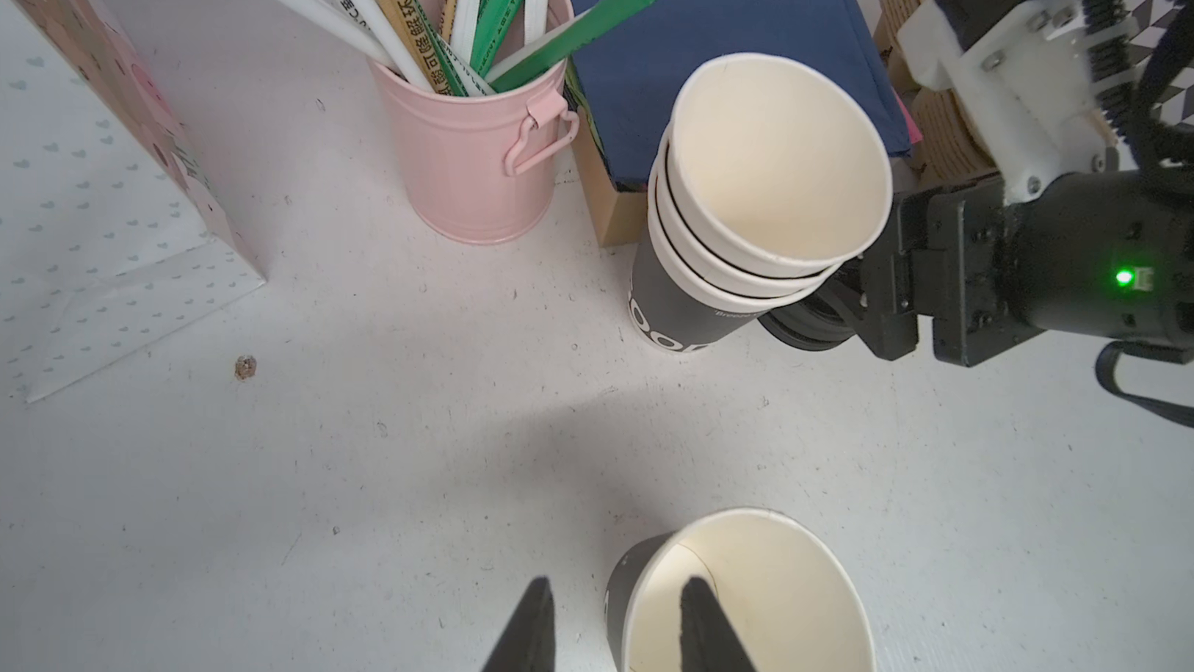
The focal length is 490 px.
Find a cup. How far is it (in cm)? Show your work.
Position in the image: (776, 157)
Edges: (761, 275), (797, 62)
Size in pixels = sqrt((797 - 761)^2 + (275 - 62)^2) = 216 px
Actual size: about 8.5 cm
Distance = focal length * actual size / size in pixels = 490 * 8.5 / 216 = 19.3 cm
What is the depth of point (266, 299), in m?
0.27
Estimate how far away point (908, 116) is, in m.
0.33
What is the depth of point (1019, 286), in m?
0.19
